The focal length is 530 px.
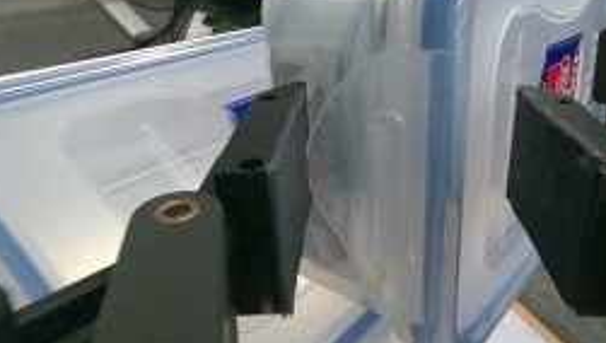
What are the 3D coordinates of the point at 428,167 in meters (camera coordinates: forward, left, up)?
(0.104, -0.025, 0.001)

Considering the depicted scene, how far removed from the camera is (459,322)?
14.2 centimetres

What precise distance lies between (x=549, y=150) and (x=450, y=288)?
4.4 centimetres

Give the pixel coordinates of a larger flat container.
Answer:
(47,165)

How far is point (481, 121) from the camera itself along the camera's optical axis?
0.113 m

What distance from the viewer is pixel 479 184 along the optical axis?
12.3cm

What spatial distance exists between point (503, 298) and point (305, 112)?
9.4 centimetres

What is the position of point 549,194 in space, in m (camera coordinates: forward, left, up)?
(0.092, -0.045, -0.004)

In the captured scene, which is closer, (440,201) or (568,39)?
(440,201)

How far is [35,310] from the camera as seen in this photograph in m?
0.074

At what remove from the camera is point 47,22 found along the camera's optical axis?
1678 millimetres

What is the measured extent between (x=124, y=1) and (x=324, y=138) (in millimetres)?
1923

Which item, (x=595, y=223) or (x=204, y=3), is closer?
(x=595, y=223)

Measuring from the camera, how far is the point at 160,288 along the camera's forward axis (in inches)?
2.54

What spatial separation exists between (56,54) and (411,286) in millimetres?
1685

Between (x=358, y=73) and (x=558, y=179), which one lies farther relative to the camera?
(x=358, y=73)

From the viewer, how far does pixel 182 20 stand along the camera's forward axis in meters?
1.857

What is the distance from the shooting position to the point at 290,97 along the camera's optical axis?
11.0cm
